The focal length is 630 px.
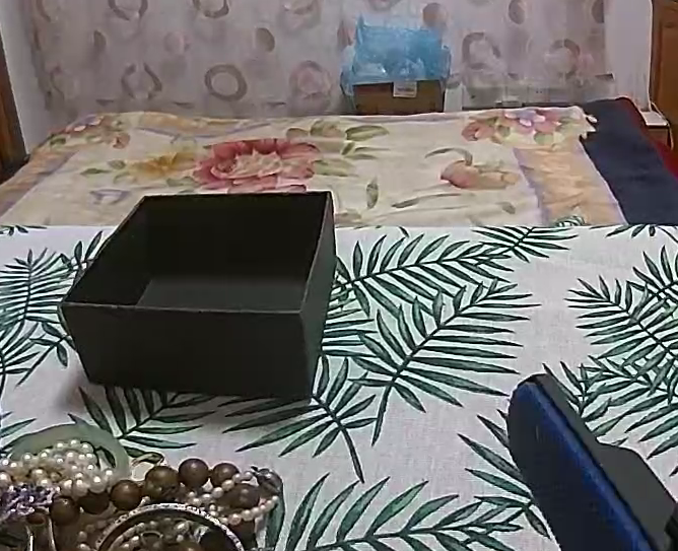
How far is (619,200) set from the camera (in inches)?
42.23

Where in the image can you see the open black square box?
(208,297)

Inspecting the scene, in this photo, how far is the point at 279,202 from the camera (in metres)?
0.390

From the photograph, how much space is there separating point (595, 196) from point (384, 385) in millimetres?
922

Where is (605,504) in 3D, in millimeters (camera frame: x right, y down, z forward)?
(39, 33, 80)

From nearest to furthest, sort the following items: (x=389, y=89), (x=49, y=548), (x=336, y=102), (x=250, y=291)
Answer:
(x=49, y=548), (x=250, y=291), (x=389, y=89), (x=336, y=102)

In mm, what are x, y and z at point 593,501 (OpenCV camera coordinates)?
(38, 33, 83)

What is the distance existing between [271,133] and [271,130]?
16 mm

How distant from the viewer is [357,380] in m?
0.326

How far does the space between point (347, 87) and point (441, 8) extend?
440 mm

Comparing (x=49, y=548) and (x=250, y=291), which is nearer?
(x=49, y=548)

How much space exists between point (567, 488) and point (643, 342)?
0.276 meters

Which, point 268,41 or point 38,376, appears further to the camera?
point 268,41

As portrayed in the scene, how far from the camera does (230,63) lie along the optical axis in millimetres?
2149

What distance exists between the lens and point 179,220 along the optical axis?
401mm

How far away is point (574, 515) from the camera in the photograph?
88 mm

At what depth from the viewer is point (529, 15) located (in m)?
1.987

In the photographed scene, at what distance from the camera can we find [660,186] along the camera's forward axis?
1.093m
